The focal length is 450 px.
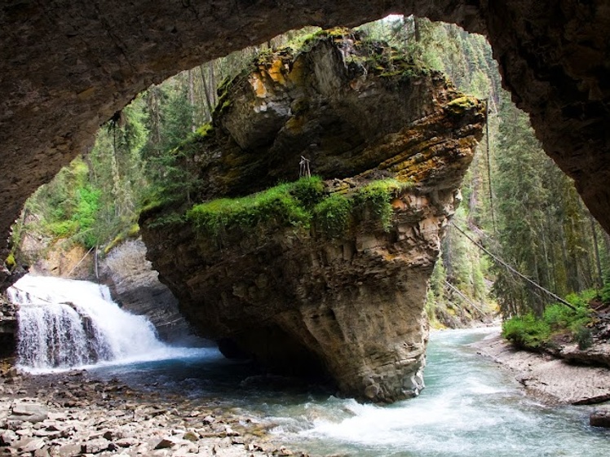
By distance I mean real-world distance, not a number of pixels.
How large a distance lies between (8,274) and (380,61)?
37.8 feet

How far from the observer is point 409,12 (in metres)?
4.98

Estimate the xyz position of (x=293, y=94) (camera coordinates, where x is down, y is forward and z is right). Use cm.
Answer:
(-426, 1427, -35)

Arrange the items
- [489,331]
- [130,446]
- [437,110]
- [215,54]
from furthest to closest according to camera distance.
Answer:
1. [489,331]
2. [437,110]
3. [130,446]
4. [215,54]

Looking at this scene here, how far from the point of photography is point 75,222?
1344 inches

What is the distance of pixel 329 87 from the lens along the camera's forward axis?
43.9 feet

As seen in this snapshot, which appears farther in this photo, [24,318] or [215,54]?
[24,318]

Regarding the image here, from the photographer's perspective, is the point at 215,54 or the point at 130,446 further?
the point at 130,446

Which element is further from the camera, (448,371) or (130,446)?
(448,371)

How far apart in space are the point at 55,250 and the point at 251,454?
2800 centimetres

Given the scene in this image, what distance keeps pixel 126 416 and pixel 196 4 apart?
9.71 meters

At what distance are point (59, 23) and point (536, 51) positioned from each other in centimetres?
445

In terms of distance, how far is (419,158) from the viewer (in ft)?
41.8

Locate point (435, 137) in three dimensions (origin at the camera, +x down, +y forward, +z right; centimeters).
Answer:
(-257, 1270, 366)

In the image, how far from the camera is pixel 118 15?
4.27 m

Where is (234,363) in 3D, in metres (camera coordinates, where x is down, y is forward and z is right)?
(6.10, 20.31, -3.18)

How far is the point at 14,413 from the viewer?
9766 mm

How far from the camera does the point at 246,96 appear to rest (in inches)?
571

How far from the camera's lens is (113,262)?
88.2 ft

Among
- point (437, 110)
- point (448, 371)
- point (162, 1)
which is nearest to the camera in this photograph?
point (162, 1)

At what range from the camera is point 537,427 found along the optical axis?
10.0 meters

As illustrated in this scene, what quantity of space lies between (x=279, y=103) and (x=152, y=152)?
344 inches

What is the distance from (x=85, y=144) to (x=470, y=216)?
2115 inches
